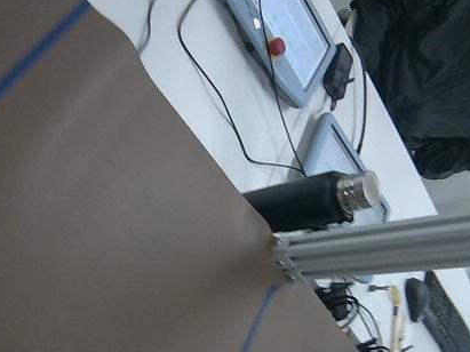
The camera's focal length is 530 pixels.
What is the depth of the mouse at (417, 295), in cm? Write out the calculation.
Real span ≈ 9.8 cm
Endpoints: (417, 279), (417, 320)
Apparent span = 320 - 279 = 41 px
Depth = focal length · real span / apparent span = 530 · 9.8 / 41 = 126.7 cm
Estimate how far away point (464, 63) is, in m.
1.498
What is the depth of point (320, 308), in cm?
77.1
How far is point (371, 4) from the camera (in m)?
1.471
